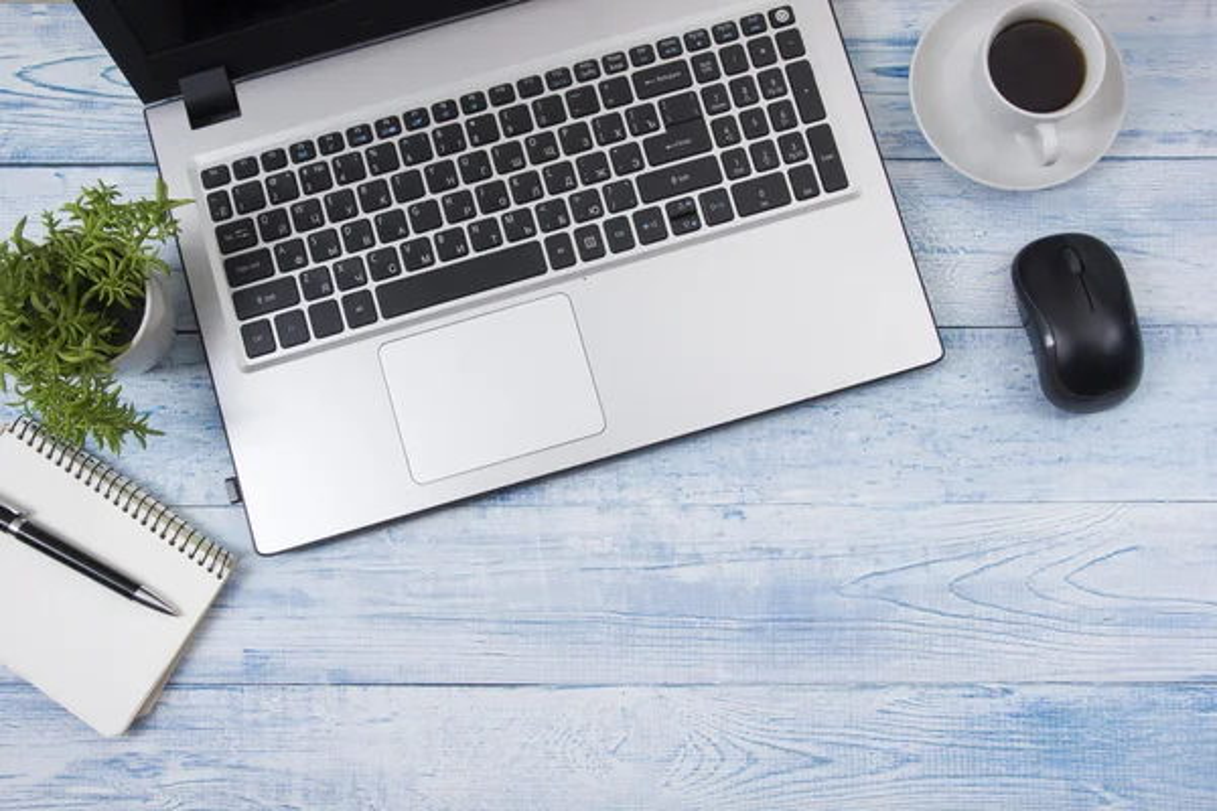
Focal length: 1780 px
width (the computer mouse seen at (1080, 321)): 5.9 centimeters
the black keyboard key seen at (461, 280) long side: 9.1 centimeters
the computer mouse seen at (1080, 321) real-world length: 9.6 centimeters
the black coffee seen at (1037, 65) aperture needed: 5.4 centimeters
